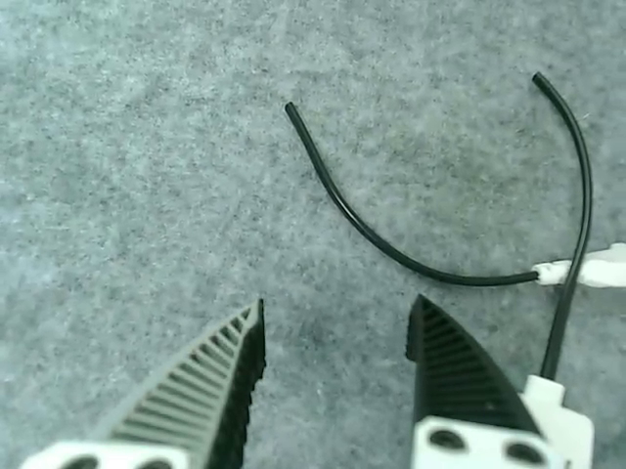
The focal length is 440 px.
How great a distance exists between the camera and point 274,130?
19.5cm
